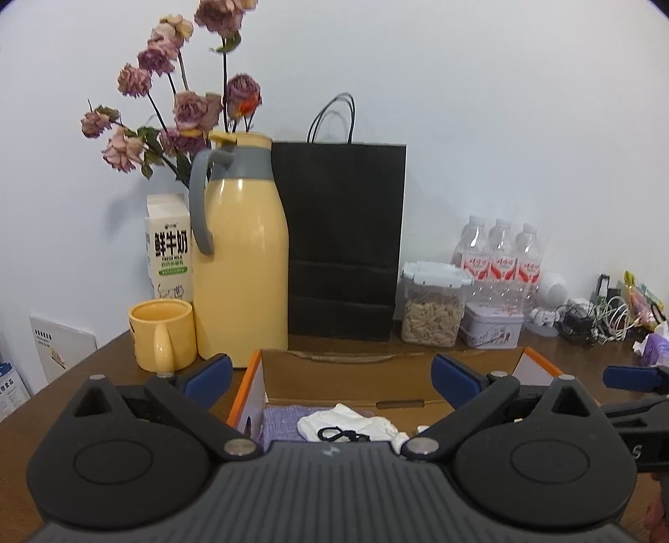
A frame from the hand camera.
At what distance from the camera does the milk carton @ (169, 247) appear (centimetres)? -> 46.4 centimetres.
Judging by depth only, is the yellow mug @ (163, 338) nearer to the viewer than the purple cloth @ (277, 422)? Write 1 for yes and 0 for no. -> 0
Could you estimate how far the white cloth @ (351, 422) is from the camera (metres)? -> 0.258 metres.
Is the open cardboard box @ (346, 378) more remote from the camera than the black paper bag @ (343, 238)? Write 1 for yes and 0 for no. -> 0
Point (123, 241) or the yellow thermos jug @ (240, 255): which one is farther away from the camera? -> Point (123, 241).
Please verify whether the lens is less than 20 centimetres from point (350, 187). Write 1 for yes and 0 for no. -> 0
